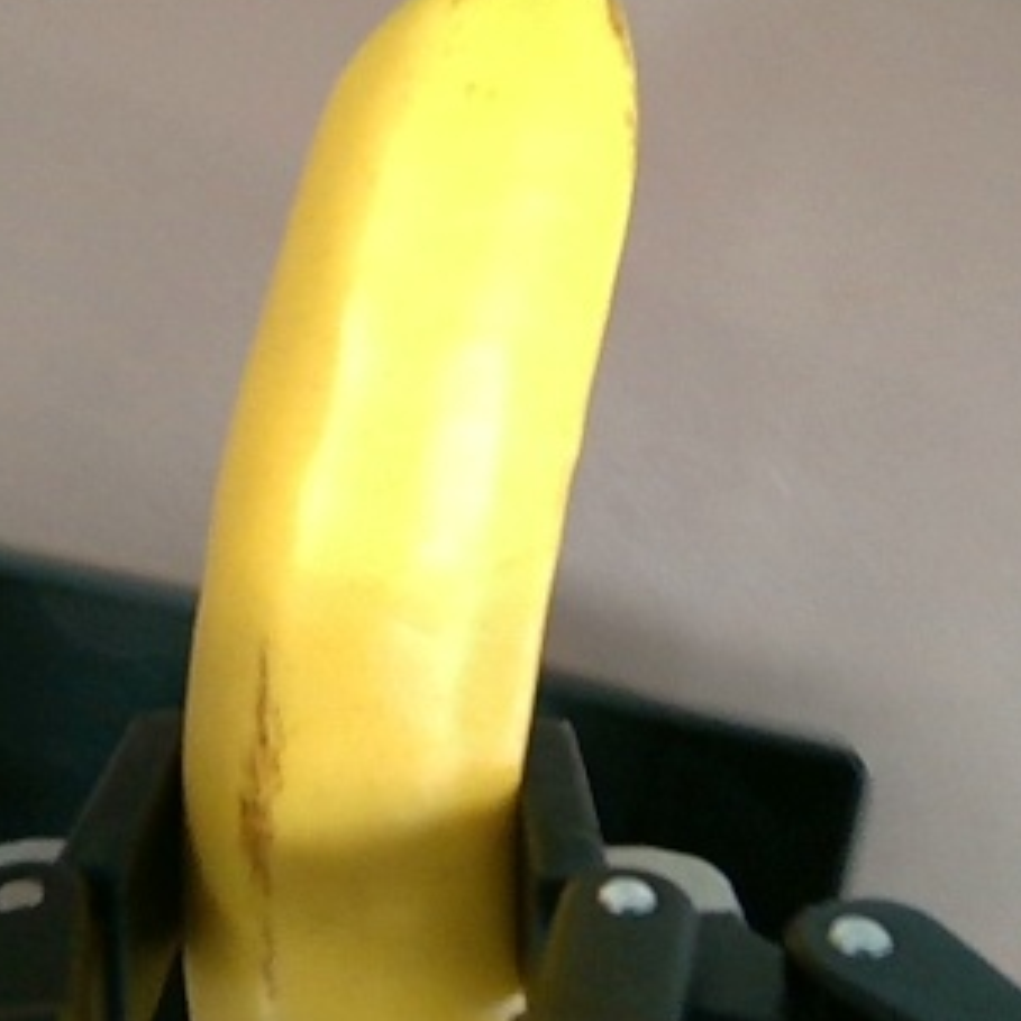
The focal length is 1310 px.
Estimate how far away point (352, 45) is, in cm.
46.9
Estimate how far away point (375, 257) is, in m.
0.13
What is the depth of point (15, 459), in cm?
42.8
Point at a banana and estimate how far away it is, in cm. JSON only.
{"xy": [409, 412], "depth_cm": 12.9}
